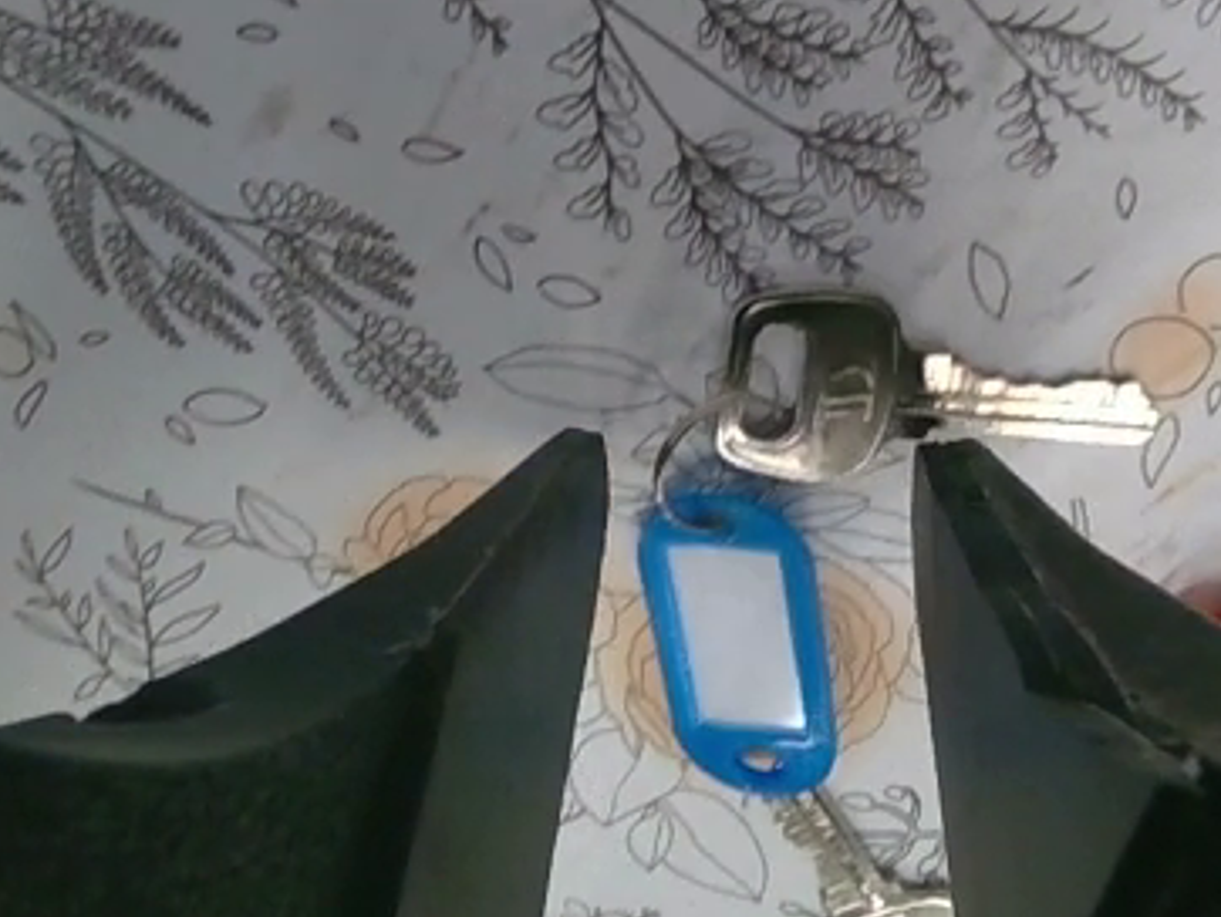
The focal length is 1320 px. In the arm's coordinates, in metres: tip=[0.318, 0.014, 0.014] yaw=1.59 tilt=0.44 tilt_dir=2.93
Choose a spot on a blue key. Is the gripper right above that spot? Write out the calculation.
Blue key: at (726, 564)
Where the gripper would land: (746, 442)
Error right in the image ≈ -0.003 m
Error up in the image ≈ -0.015 m
Image right, in the arm's axes = (cos(yaw), sin(yaw)) = (cos(1.59), sin(1.59)) = (-0.019, 1.000)
Image up, in the arm's axes = (-sin(yaw), cos(yaw)) = (-1.000, -0.019)
Move = error right × image right + error up × image up = -0.003 × (-0.019, 1.000) + (-0.015) × (-1.000, -0.019) = (0.015, -0.003) m
Goal = tip + move = (0.318, 0.014) + (0.015, -0.003) = (0.333, 0.011) m
Distance to move = √(0.015² + (-0.003)²) = 0.015 m
Lined up (within 0.02 m)? 0.015 < 0.02, so yes
